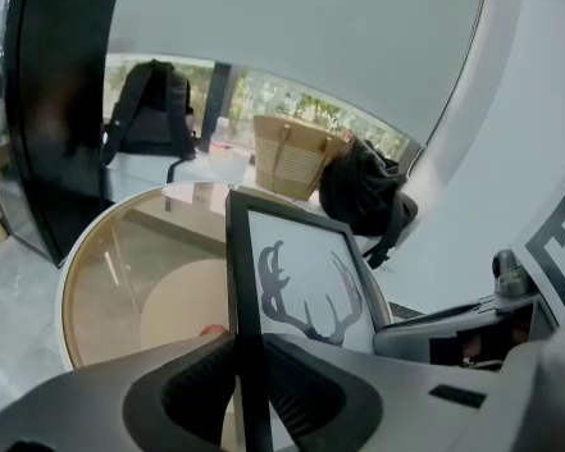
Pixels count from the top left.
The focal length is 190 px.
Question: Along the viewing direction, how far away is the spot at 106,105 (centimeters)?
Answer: Estimated at 93.9 cm.

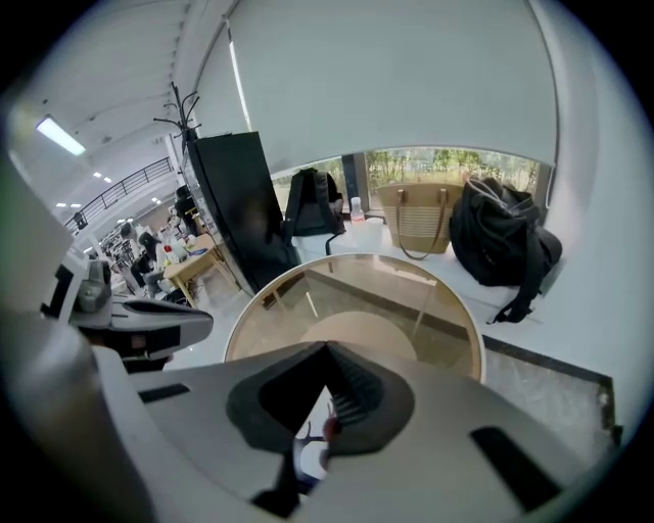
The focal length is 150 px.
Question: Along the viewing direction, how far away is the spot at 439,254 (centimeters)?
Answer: Estimated at 54.6 cm.

